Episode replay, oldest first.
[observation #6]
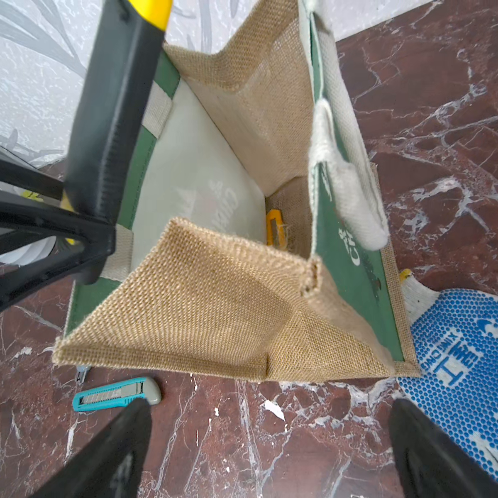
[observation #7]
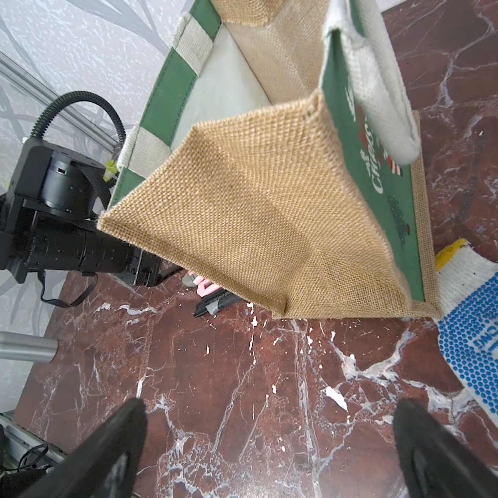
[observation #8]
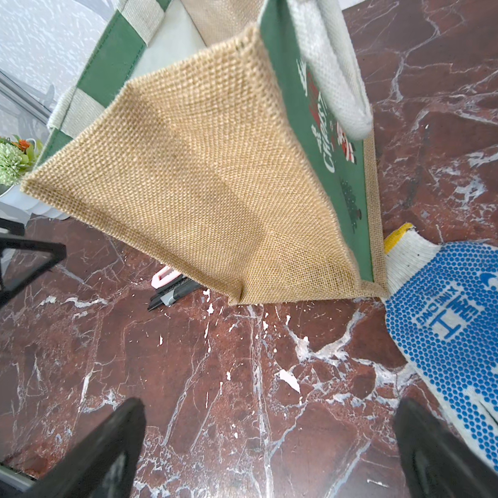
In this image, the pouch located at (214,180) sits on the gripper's left.
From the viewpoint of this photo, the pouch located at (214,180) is 21 centimetres away.
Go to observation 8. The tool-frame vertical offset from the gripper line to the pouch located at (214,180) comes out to 4 centimetres up.
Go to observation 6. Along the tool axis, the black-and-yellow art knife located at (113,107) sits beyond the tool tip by 7 centimetres.
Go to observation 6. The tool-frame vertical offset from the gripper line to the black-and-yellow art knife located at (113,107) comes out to 9 centimetres up.
